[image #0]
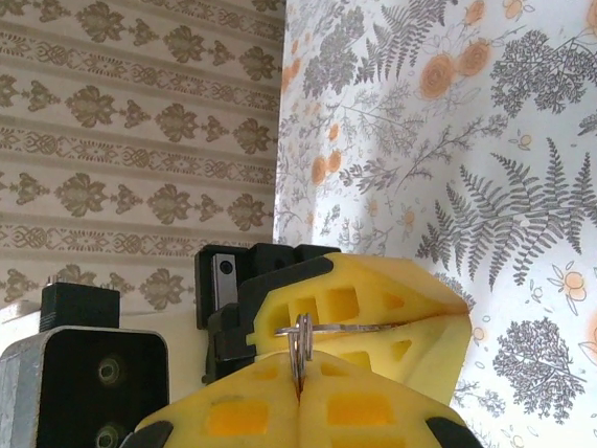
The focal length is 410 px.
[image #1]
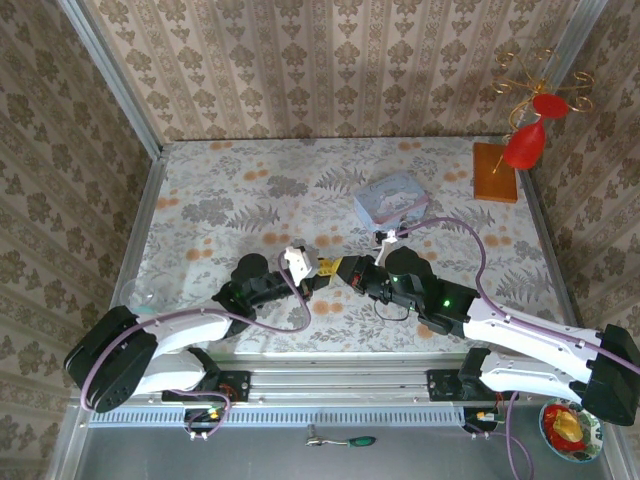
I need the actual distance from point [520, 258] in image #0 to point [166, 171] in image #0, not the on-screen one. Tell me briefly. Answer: Best guess: 0.561 m.
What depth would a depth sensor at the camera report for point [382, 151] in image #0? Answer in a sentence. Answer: It's roughly 0.429 m from the lens.
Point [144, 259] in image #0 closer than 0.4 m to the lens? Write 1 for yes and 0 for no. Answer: 0
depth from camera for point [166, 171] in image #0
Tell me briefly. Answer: 0.683 m, roughly.
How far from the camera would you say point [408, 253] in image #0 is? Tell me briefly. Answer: Close to 0.382 m.
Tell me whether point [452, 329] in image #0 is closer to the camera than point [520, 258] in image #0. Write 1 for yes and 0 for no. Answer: 1
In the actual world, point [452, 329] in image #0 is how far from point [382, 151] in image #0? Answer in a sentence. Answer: My estimate is 0.346 m.
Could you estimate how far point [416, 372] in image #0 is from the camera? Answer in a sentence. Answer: I'd say 0.103 m.
